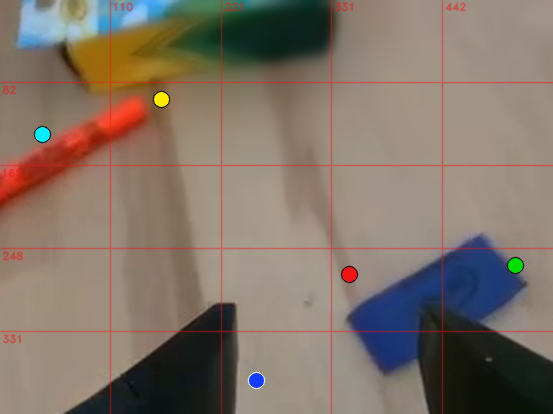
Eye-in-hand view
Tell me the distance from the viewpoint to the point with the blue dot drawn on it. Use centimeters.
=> Approx. 17.2 cm
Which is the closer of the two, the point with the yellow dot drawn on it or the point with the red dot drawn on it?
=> The point with the red dot drawn on it
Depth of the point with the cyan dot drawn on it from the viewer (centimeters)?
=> Approx. 23.0 cm
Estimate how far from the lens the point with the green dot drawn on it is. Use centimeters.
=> Approx. 18.2 cm
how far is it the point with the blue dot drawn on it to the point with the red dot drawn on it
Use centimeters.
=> Approx. 4.4 cm
